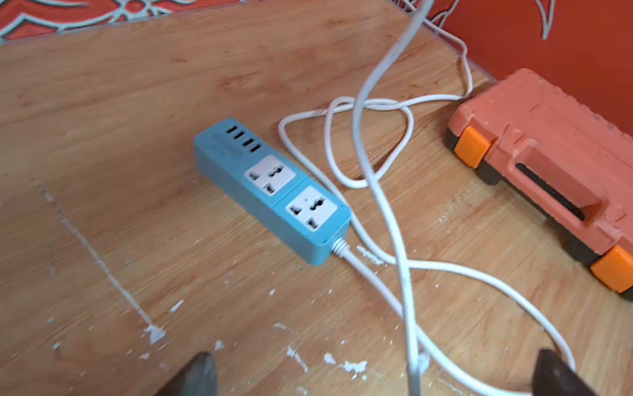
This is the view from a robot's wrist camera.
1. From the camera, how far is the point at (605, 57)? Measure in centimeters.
48.7 cm
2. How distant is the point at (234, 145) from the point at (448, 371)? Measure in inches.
10.0 in
